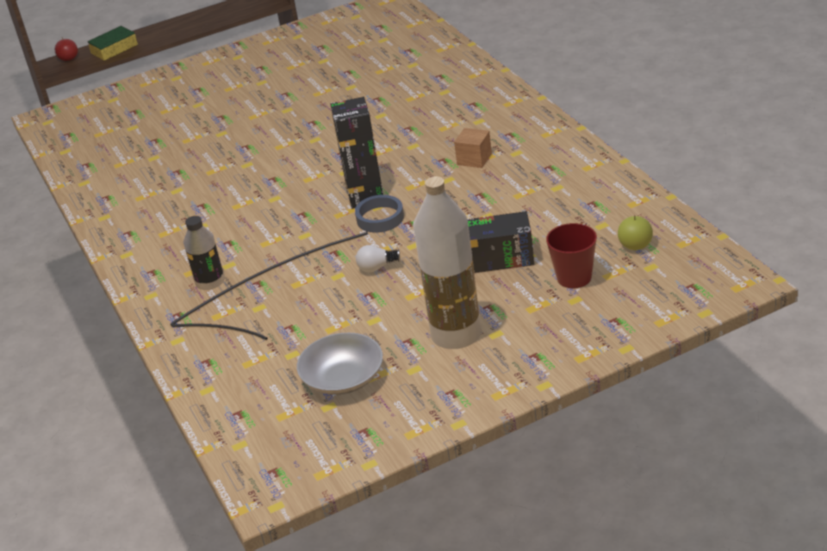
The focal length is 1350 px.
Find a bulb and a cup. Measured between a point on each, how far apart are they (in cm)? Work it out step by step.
Bulb: at (376, 257), depth ~ 244.7 cm
Cup: at (572, 253), depth ~ 229.9 cm
Offset in the image plane ~ 34.0 cm
Depth offset = 244.7 - 229.9 = 14.8 cm
Distance = sqrt(offset in the image plane**2 + depth offset**2) = sqrt(34.0**2 + 14.8**2) = 37.1 cm
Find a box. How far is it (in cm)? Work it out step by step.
Location: (357, 149)
Edges: (348, 100), (366, 198)
Apparent size = sqrt((366 - 348)**2 + (198 - 100)**2) = 100 px
True size ~ 19.8 cm
Depth = focal length * true size / apparent size = 1350 * 19.8 / 100 = 267.3 cm
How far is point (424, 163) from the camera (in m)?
2.750
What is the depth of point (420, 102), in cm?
294.9
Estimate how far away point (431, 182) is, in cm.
212.2
